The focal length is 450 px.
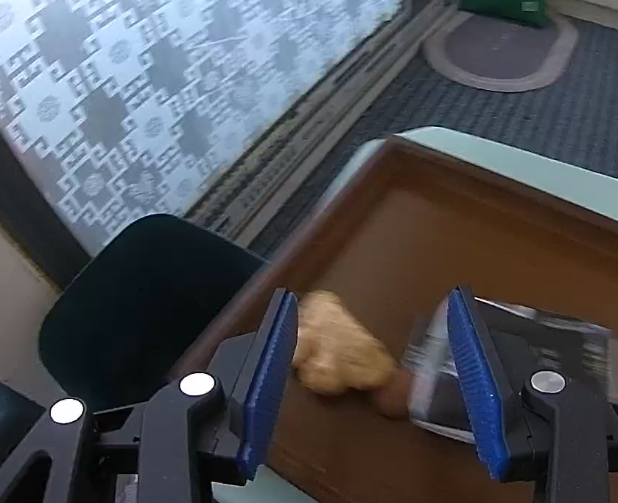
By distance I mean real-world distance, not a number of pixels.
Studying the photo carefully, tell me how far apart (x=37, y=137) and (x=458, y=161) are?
1.420 feet

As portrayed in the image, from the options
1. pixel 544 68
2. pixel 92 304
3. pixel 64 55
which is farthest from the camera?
pixel 544 68

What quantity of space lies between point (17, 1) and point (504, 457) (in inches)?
19.48

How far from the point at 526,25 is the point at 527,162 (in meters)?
1.140

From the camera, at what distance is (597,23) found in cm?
105.9

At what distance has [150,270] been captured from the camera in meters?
0.517

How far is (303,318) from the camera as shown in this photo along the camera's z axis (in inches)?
7.41

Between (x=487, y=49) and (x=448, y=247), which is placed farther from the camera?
(x=487, y=49)

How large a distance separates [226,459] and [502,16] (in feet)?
4.560

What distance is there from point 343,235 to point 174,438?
0.551ft

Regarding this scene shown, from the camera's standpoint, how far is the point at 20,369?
453 millimetres

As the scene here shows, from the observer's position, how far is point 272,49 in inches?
26.58

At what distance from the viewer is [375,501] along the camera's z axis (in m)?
0.154

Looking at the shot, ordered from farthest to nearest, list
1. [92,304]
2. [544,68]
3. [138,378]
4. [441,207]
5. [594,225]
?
[544,68] > [138,378] > [92,304] > [441,207] > [594,225]

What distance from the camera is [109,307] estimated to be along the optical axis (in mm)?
489

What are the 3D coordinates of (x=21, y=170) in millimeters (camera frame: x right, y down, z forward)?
(-316, -73, 414)

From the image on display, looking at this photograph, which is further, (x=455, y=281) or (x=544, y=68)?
(x=544, y=68)

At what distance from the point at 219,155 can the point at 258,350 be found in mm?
624

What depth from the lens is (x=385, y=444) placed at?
16.6 centimetres

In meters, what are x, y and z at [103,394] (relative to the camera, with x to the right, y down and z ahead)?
(-0.248, 0.176, 0.484)

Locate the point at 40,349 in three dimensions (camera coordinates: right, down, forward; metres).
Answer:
(-0.273, 0.108, 0.395)

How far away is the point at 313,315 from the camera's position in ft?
0.608

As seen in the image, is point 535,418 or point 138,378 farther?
point 138,378
